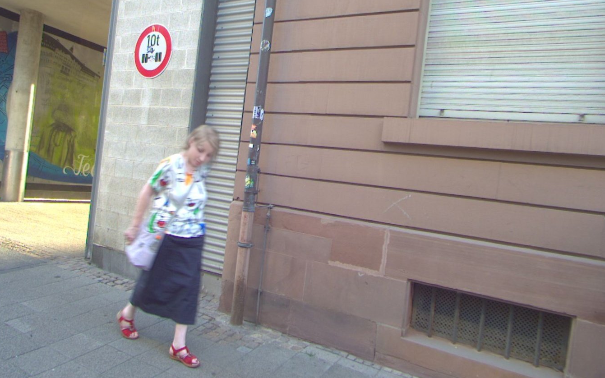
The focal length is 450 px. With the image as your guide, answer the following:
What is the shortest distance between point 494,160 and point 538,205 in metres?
0.40

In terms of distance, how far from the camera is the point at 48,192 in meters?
11.0

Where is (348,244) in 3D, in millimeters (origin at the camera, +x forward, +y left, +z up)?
(3667, -359, -429)

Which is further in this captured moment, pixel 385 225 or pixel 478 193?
pixel 385 225

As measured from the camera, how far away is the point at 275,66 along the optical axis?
4.05 m

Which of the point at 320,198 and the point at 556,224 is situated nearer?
the point at 556,224

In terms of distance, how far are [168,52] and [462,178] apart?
3172 mm

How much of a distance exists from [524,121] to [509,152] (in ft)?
1.26

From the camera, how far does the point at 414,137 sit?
3.46 m

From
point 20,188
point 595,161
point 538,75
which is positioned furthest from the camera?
point 20,188

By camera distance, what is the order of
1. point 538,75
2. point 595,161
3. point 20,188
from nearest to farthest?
1. point 595,161
2. point 538,75
3. point 20,188

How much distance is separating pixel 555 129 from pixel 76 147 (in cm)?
1158

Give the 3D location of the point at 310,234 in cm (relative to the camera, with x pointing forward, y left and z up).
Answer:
(381, -6, -37)

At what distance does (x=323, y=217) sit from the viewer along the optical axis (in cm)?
378

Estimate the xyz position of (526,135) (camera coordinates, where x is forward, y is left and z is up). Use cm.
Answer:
(314, -149, 35)

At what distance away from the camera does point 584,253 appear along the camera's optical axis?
10.00 ft

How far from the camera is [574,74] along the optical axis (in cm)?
329

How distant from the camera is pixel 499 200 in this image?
3248mm

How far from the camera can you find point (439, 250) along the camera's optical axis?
3357mm

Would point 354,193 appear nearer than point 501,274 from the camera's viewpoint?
No

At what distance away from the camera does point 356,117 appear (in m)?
3.74

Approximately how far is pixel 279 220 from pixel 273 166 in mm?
484

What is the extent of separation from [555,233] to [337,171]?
5.14 feet
